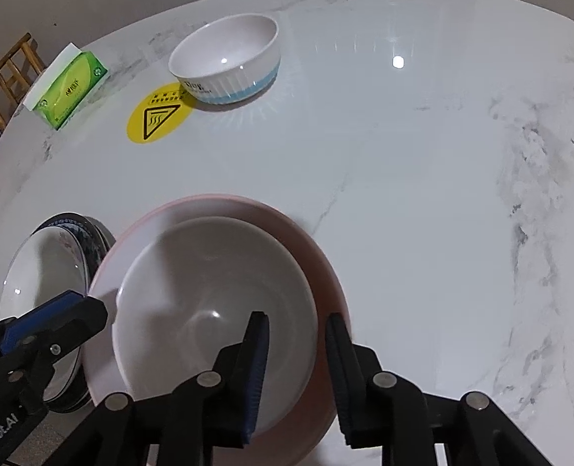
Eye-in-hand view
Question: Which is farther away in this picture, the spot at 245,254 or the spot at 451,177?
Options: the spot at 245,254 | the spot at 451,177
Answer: the spot at 451,177

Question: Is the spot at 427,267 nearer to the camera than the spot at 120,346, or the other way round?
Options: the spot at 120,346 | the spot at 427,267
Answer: the spot at 120,346

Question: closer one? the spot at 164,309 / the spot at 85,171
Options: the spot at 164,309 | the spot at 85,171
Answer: the spot at 164,309

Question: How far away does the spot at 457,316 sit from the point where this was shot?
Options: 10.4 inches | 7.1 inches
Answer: 7.1 inches

